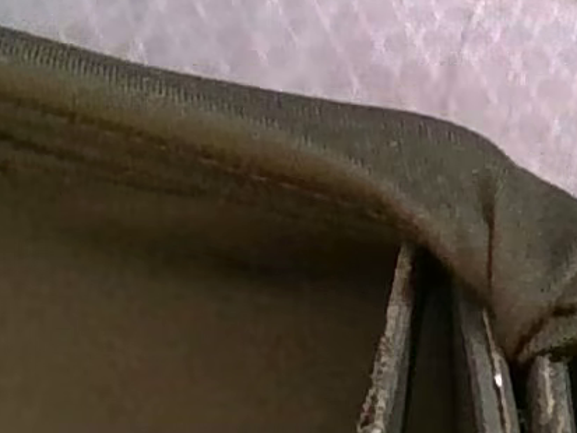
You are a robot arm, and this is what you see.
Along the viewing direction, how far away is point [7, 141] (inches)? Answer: Maybe 6.4 inches.
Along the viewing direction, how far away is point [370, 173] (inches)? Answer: Maybe 5.0 inches.
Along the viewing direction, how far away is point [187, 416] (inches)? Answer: Maybe 5.7 inches.
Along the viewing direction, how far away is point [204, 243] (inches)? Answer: Maybe 6.0 inches.
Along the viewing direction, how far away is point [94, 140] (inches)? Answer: Maybe 6.1 inches.
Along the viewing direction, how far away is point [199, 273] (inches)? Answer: Maybe 6.0 inches.
